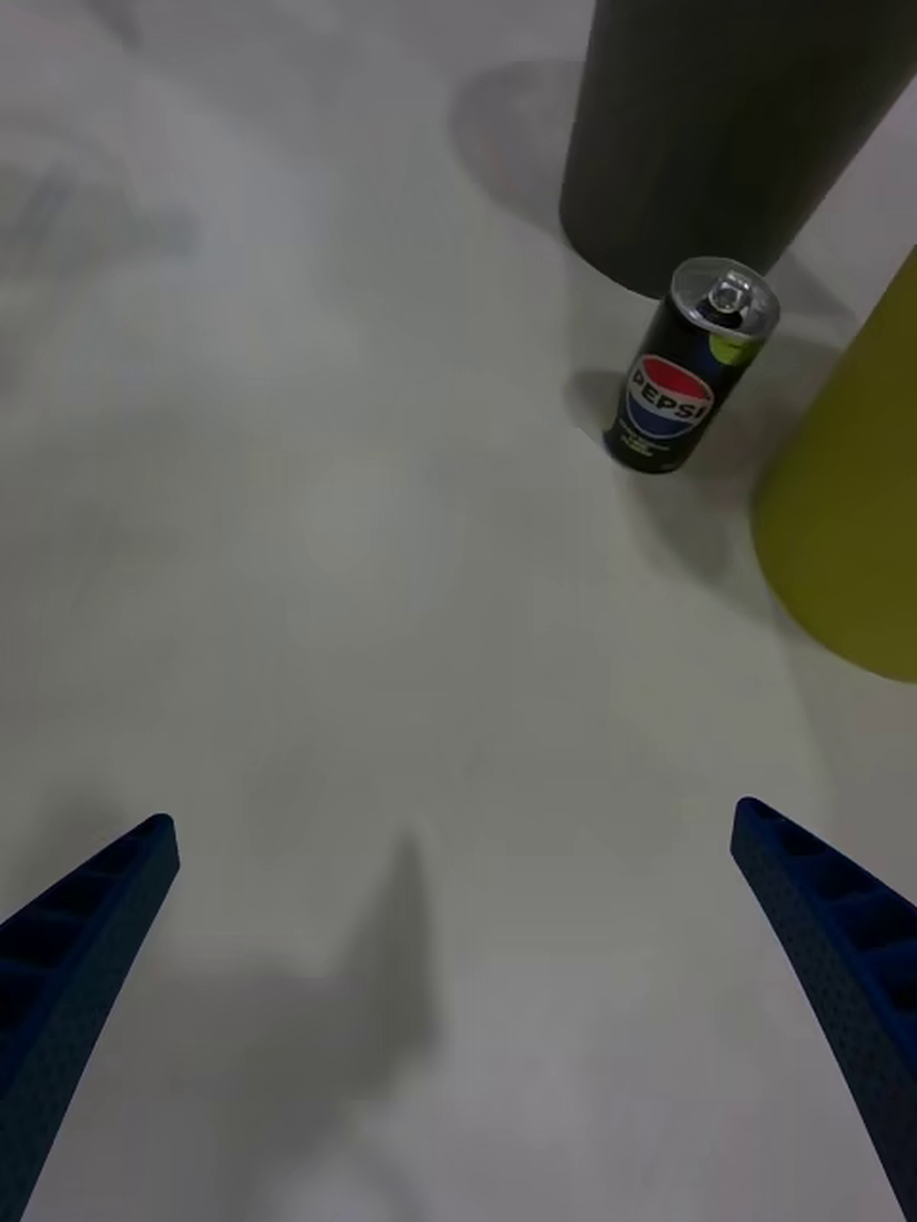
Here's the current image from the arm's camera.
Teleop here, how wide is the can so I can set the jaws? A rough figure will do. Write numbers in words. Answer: Five centimetres
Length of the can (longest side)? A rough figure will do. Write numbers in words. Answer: Eleven centimetres
